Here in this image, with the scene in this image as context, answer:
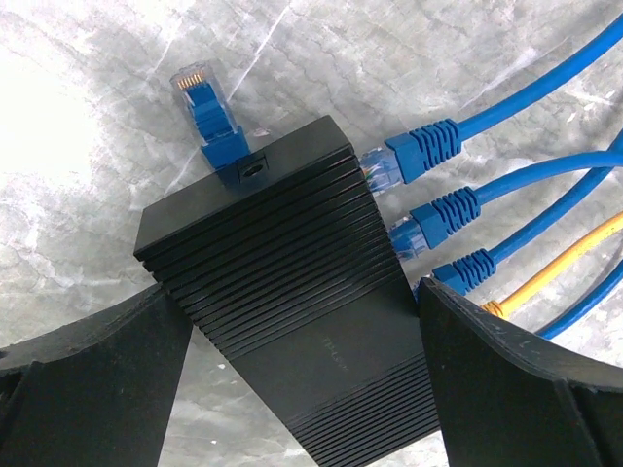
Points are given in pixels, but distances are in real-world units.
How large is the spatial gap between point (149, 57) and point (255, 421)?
15.8 centimetres

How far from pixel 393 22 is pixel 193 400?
6.60 inches

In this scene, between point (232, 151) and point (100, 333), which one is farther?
point (232, 151)

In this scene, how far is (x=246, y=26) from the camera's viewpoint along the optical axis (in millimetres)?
128

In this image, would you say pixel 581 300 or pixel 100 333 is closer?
pixel 100 333

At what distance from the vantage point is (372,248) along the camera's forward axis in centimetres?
12.8

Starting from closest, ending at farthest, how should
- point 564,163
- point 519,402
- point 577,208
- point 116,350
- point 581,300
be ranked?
point 519,402 < point 116,350 < point 564,163 < point 577,208 < point 581,300

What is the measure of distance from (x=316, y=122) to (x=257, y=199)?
0.118 ft

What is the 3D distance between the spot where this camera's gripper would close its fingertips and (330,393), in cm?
4.2

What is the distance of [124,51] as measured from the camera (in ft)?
0.404

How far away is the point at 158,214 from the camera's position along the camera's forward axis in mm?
126

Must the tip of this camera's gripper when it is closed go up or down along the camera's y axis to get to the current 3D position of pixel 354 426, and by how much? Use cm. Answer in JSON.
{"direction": "down", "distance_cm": 5.9}

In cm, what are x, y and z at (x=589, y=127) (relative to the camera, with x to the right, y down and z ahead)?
(11.9, -4.5, 17.5)

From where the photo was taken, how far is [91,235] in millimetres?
142

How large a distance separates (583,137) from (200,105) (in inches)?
6.30

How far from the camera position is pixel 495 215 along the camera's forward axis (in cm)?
18.2

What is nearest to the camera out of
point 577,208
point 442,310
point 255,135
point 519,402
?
point 519,402

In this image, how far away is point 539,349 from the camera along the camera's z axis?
0.271 feet

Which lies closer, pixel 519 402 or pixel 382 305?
pixel 519 402

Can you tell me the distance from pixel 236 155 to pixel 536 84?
0.369 feet

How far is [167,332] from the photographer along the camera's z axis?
0.122 meters

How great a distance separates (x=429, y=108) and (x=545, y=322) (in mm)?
141

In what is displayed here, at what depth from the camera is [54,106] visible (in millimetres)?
125

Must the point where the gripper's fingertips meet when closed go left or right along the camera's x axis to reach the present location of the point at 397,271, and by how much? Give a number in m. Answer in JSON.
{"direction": "right", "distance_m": 0.029}

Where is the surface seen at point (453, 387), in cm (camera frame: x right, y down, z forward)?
(3.7, 4.1, 10.9)

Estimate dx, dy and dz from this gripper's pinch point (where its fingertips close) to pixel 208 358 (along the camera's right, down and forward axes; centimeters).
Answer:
(-4.1, 3.3, 2.5)

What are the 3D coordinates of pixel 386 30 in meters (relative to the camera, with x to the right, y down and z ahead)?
(0.025, -0.067, 0.139)
